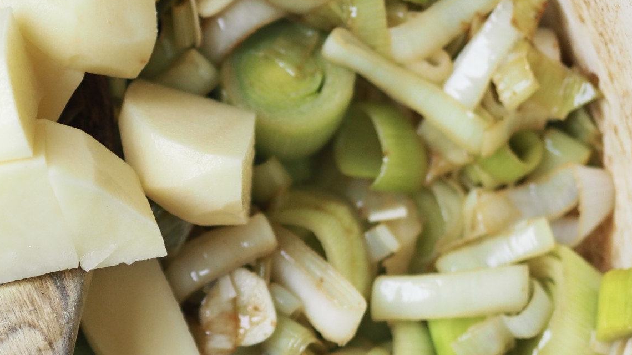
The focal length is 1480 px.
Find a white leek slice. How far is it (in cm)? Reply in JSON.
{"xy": [450, 294], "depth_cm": 35.9}
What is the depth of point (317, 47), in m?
0.36
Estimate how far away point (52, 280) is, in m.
0.32
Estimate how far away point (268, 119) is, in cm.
35.5
